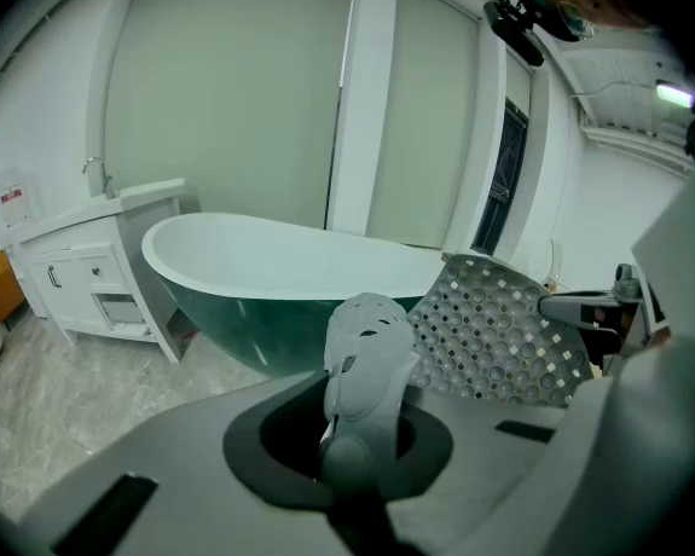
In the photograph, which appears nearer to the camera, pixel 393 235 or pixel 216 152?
pixel 216 152

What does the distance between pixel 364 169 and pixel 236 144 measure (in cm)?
72.2

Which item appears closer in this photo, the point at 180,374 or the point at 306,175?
the point at 180,374

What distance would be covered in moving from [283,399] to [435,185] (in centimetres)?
149.9

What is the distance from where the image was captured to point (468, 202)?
3.969 ft

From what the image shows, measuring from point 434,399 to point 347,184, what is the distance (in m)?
1.028

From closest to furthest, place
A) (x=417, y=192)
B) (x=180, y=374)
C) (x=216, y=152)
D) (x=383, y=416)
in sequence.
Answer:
(x=383, y=416) → (x=180, y=374) → (x=216, y=152) → (x=417, y=192)

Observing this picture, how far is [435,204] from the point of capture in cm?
127.7

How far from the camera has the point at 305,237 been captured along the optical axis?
92.6cm

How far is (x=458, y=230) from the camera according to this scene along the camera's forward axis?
1321 millimetres

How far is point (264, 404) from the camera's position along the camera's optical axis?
0.062 metres

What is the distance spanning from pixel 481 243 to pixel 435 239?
0.896 m

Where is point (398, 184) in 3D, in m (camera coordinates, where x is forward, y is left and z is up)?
(1.125, -0.341, 0.617)

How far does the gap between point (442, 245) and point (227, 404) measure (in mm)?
1694

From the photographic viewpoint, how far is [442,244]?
147.0 centimetres

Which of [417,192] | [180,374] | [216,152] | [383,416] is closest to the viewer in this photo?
[383,416]

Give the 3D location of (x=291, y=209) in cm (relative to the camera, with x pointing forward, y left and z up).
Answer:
(105.4, 33.6, 42.3)

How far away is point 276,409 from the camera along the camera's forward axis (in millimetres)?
60

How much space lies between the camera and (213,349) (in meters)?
0.785

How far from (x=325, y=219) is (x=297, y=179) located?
11.87 inches

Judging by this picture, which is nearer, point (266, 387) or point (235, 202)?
point (266, 387)

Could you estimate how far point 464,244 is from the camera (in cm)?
130.1

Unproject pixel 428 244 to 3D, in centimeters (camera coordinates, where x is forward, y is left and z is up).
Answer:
(144.8, -66.8, 27.4)
